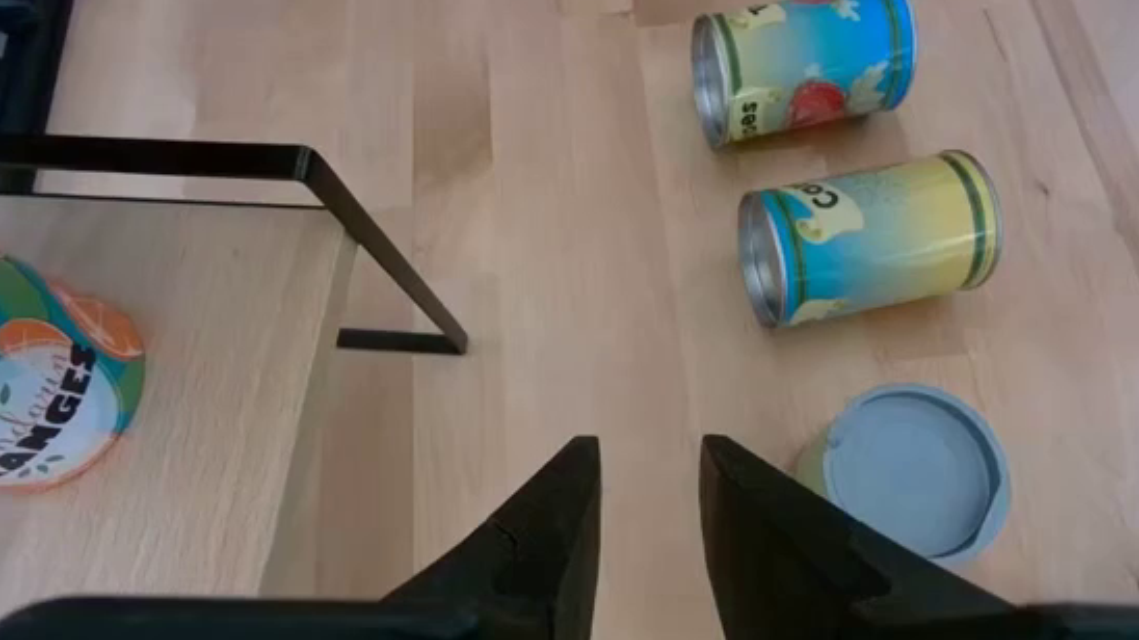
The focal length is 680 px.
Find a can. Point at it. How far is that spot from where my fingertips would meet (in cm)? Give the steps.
Where the fingertips would meet: at (645, 461), depth ≈ 11.0 cm
Can: at (861, 242), depth ≈ 29.2 cm
Ahead = object depth − fingertip depth = 29.2 − 11.0 = 18.2 cm
Right of the fingertips ≈ 11.1 cm
Down from the fingertips ≈ -6.3 cm
Straight-line distance = √(ahead² + right² + down²) = √(18.2² + 11.1² + (-6.3)²) = 22.2 cm
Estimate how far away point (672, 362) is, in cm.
34.7
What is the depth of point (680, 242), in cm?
37.0
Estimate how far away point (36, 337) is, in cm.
16.8
